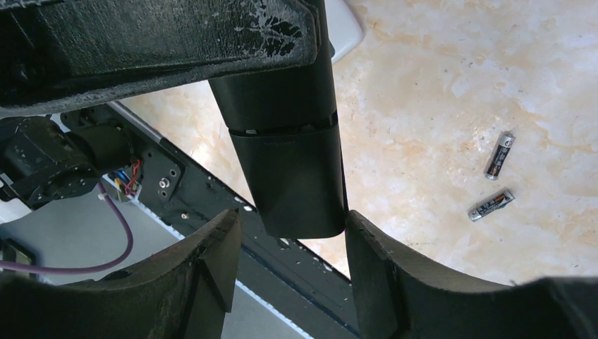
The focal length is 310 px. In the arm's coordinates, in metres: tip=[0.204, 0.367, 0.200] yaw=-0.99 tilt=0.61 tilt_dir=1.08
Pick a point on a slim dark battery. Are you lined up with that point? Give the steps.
Slim dark battery: at (505, 143)
Where the gripper would land if lowered straight down: (291, 213)
Gap right in the image ~ 0.137 m
Gap up in the image ~ 0.005 m
Image right, in the arm's axes = (cos(yaw), sin(yaw)) = (cos(-0.99), sin(-0.99)) = (0.549, -0.836)
Image up, in the arm's axes = (-sin(yaw), cos(yaw)) = (0.836, 0.549)
Move = gap right * image right + gap up * image up = 0.137 * (0.549, -0.836) + 0.005 * (0.836, 0.549) = (0.079, -0.112) m
Goal = tip + move = (0.204, 0.367) + (0.079, -0.112) = (0.283, 0.255) m
Distance to move = sqrt(0.079**2 + (-0.112)**2) = 0.137 m
Lined up (within 0.02 m)? 0.137 >= 0.02, so no
